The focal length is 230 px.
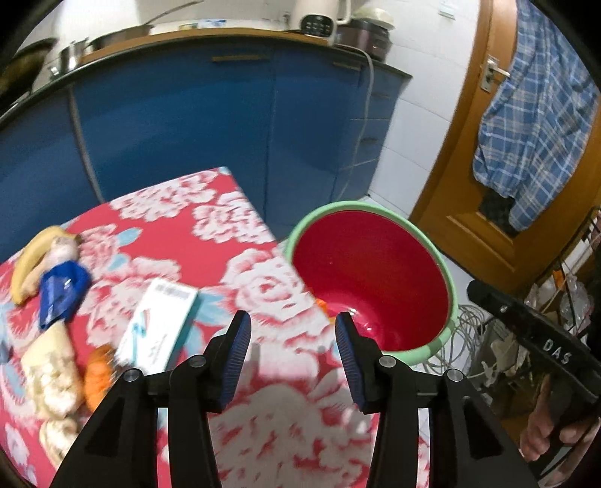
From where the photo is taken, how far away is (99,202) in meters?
0.354

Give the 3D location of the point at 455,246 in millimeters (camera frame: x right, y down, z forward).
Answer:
(806, 0, 1016)

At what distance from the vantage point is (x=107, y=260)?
209 mm

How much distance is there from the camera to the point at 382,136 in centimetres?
105.7

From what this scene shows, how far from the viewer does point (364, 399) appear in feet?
0.202

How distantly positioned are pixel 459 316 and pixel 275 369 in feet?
3.399

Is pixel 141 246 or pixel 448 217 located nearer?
pixel 141 246

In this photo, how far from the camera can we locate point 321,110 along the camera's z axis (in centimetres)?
66.4

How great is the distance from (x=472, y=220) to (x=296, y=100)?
0.944 metres

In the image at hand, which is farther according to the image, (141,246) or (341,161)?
(341,161)

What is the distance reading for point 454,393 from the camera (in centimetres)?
5.3

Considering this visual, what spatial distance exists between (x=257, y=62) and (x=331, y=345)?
57.8 centimetres

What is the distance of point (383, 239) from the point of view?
380 mm

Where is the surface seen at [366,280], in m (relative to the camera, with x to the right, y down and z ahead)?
(0.133, 0.073, 0.450)

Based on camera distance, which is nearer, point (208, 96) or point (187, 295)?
point (187, 295)

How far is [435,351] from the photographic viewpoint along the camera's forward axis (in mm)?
201

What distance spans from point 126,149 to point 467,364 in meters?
1.301

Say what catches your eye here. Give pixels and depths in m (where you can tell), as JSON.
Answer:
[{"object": "banana peel", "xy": [26, 263]}, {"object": "white box", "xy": [161, 327], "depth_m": 0.155}, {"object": "blue wrapper", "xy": [62, 297]}, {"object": "red floral cloth", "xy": [188, 233], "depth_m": 0.256}, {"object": "green-rimmed bin", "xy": [375, 210], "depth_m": 0.354}, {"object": "orange peel", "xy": [97, 372]}]
